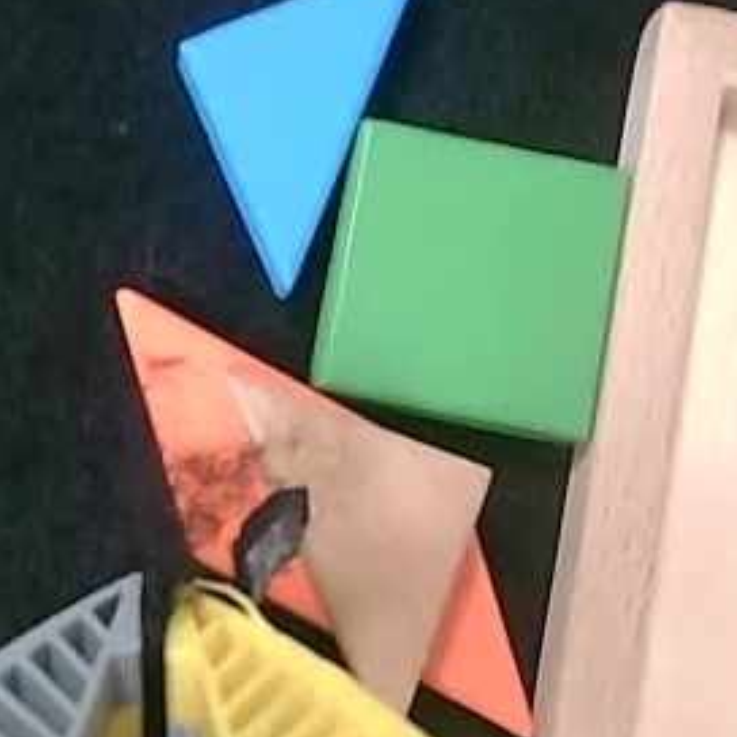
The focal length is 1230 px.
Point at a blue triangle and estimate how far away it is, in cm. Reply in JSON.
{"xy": [283, 77], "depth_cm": 15.6}
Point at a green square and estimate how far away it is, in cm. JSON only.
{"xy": [475, 250], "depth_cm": 15.2}
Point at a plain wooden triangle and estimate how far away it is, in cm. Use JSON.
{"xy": [396, 502], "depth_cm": 14.5}
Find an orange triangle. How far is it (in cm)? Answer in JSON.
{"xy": [215, 475], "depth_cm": 14.7}
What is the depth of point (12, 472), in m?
0.154
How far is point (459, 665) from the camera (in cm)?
14.7
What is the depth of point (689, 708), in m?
0.153
